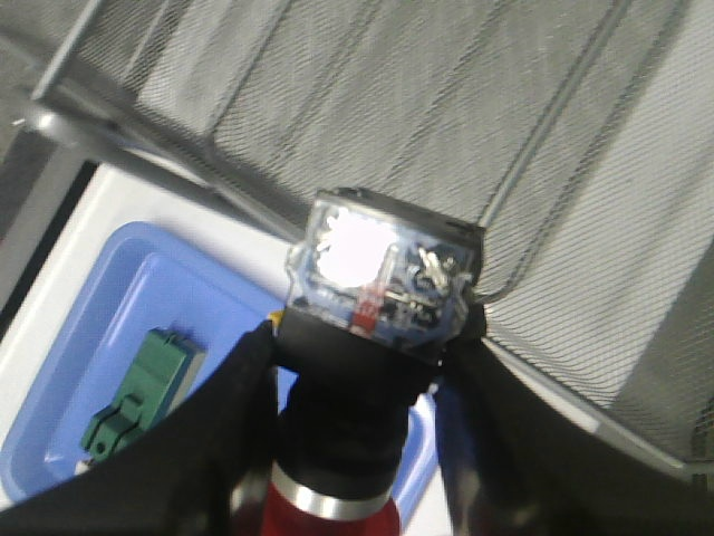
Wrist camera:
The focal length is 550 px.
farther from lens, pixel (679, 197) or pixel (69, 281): Pixel (69, 281).
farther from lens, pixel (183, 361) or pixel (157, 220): Pixel (157, 220).
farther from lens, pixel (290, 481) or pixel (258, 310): Pixel (258, 310).
